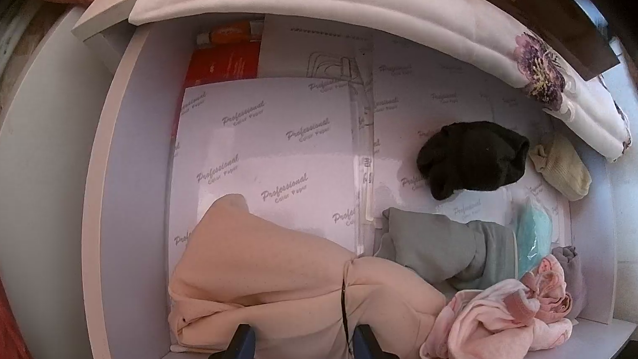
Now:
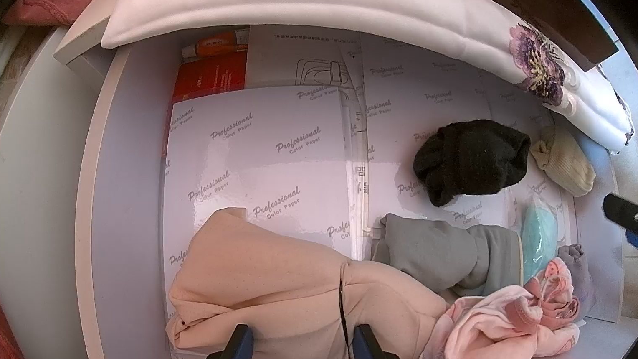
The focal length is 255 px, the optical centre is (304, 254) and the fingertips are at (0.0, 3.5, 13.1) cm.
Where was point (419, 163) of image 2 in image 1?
[423, 156]
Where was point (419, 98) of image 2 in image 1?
[425, 98]
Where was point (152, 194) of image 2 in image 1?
[160, 174]
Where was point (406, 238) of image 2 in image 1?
[408, 229]
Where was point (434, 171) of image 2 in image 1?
[438, 164]
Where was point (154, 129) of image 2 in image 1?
[166, 111]
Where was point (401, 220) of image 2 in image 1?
[403, 214]
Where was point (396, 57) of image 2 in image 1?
[406, 56]
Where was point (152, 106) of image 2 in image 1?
[165, 89]
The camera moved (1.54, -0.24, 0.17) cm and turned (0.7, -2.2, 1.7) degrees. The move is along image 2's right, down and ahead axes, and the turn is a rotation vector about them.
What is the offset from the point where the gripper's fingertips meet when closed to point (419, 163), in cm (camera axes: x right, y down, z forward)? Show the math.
Match in image 1: (423, 156)
Lens distortion: too large to triangulate
Depth by eye ≈ 14.9 cm
Right of the camera ≈ 7.6 cm
Down from the camera ≈ -6.1 cm
From the fingertips = (right, down, depth) - fingertips = (7.6, -6.1, 14.9) - (0.0, 3.5, 13.1) = (7.6, -9.6, 1.8) cm
Is that point where the fingertips would close? no
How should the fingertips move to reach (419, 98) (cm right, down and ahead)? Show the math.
Match in image 1: (425, 98)
Lens distortion: too large to triangulate
Depth by eye ≈ 15.6 cm
Right of the camera ≈ 8.9 cm
Down from the camera ≈ -12.1 cm
From the fingertips = (right, down, depth) - fingertips = (8.9, -12.1, 15.6) - (0.0, 3.5, 13.1) = (8.9, -15.6, 2.5) cm
Is that point where the fingertips would close? no
